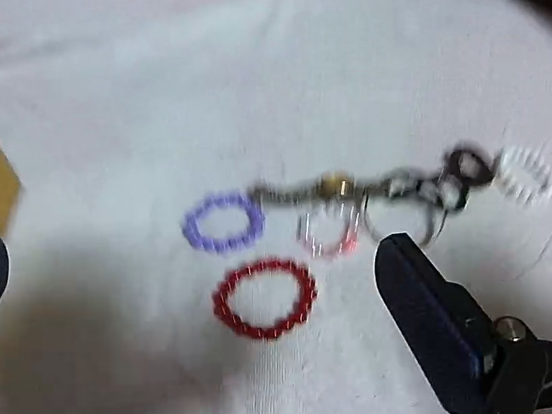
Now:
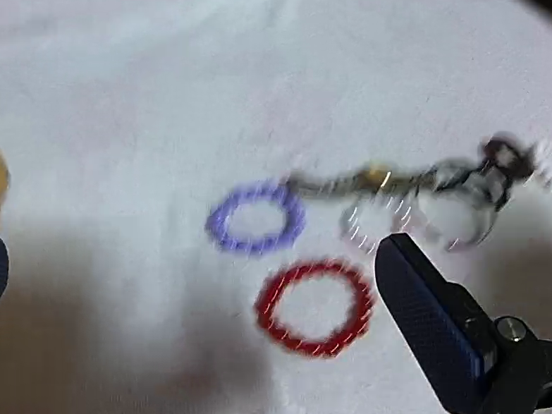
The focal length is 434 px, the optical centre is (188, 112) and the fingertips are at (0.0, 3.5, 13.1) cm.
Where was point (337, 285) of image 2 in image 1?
[286, 280]
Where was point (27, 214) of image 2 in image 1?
[32, 222]
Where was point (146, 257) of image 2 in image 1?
[130, 259]
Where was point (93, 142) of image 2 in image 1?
[92, 155]
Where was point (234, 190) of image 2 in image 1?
[206, 197]
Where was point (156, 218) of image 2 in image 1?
[141, 224]
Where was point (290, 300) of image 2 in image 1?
[243, 292]
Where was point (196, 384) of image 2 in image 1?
[163, 369]
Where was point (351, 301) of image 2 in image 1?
[297, 294]
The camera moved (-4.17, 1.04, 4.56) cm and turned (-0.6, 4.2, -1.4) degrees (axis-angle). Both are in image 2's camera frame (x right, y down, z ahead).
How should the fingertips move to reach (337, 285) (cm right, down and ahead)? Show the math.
In image 1: (286, 280)
Lens distortion: too large to triangulate
Estimated depth ≈ 22.1 cm
Right of the camera ≈ 8.4 cm
Down from the camera ≈ 9.8 cm
From the fingertips = (right, down, depth) - fingertips = (8.4, 9.8, 22.1) - (0.0, 3.5, 13.1) = (8.4, 6.3, 9.0) cm
Between the fingers? no
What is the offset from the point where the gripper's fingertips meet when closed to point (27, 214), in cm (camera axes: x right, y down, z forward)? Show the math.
In image 1: (32, 222)
Lens distortion: significant, but it mostly cancels in the depth
Without the rotation = (32, 222) rotated by (0.6, -4.2, 1.4) degrees = (-7, 216)
Shift in x = -7 - 27 = -34 px
Pixels from centre = -7 - 188 = -195 px
Depth = (focal length · move right - pixels from centre · move ahead) / shift = (434 · (-4.17) - (-195) · 4.56) / (-34) = (-1809.78 - (-889.2)) / (-34) = -920.58 / (-34) = 27.1 cm
Right of the camera ≈ -10.7 cm
Down from the camera ≈ 6.8 cm
From the fingertips = (right, down, depth) - fingertips = (-10.7, 6.8, 27.1) - (0.0, 3.5, 13.1) = (-10.7, 3.3, 14.0) cm
Between the fingers? no
